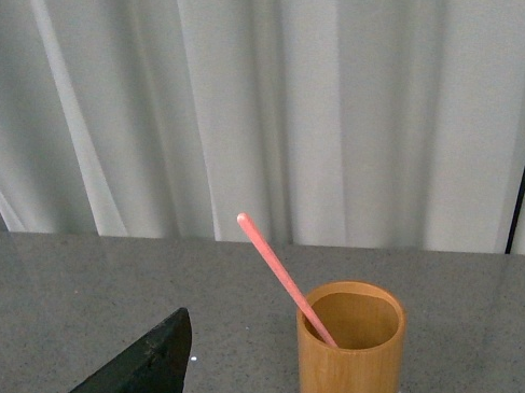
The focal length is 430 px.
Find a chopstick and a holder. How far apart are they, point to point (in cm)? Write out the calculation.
Chopstick: pixel (286, 279), depth ≈ 30.8 cm
Holder: pixel (350, 388), depth ≈ 30.7 cm
Gap across the image ≈ 9.1 cm
Depth gap = 30.8 - 30.7 = 0.1 cm
Distance = √(gap across the image² + depth gap²) = √(9.1² + 0.1²) = 9.1 cm
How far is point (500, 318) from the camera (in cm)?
50.8
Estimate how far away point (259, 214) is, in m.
0.650
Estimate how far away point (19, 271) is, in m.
0.612
